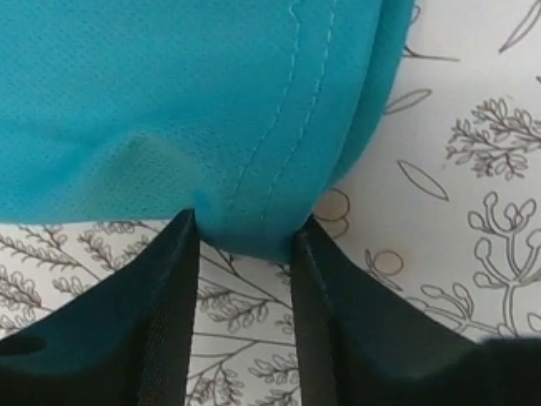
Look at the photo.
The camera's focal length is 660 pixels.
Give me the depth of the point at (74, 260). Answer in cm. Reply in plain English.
Maybe 16.9 cm.
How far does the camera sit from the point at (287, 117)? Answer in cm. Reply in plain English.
I'd estimate 13.6 cm.
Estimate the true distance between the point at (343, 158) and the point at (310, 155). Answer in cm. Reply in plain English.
Somewhere around 0.8 cm.
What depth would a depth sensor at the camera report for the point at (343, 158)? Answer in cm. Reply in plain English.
14.1 cm from the camera.
